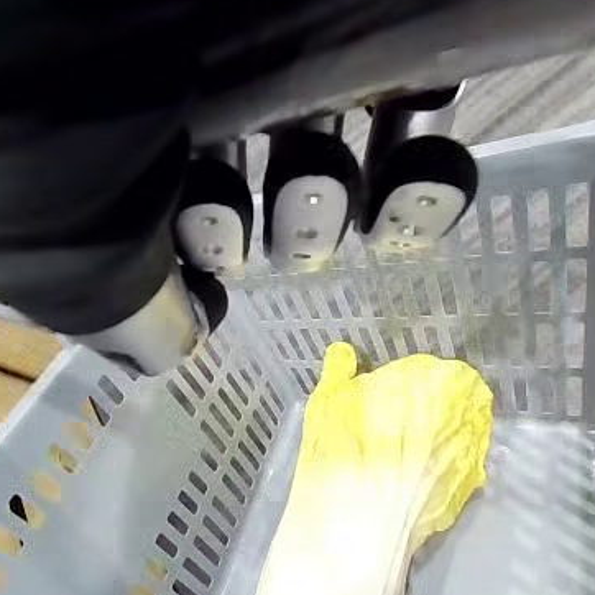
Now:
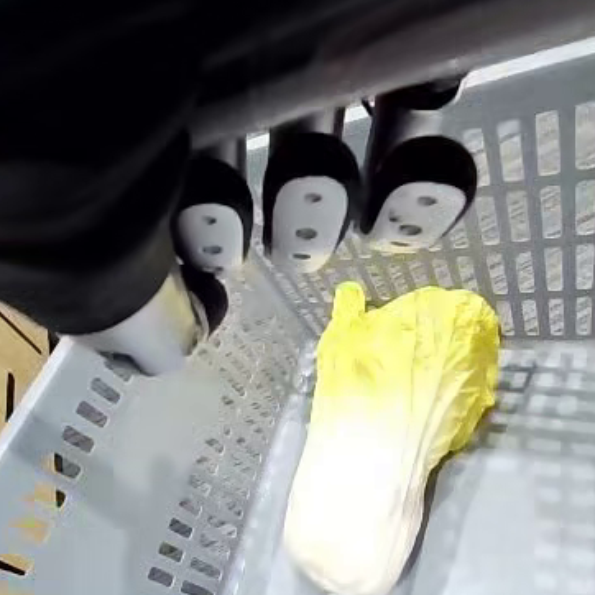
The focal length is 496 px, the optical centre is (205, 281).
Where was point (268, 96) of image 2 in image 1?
on the gripper
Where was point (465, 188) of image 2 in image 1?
on the gripper
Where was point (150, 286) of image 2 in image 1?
on the gripper
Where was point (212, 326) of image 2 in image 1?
on the gripper
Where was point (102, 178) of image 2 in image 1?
on the gripper
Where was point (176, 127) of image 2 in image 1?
on the gripper
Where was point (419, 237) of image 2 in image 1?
on the gripper
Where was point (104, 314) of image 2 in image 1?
on the gripper
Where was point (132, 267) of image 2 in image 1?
on the gripper
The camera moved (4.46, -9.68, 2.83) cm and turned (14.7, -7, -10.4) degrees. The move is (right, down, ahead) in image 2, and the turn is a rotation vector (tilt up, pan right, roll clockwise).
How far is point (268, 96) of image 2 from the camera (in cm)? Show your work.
Match in image 1: it moves with the camera, so can't triangulate
Estimated depth ≈ 6.2 cm
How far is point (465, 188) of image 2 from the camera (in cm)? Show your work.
Match in image 1: it moves with the camera, so can't triangulate
Estimated depth ≈ 9.7 cm
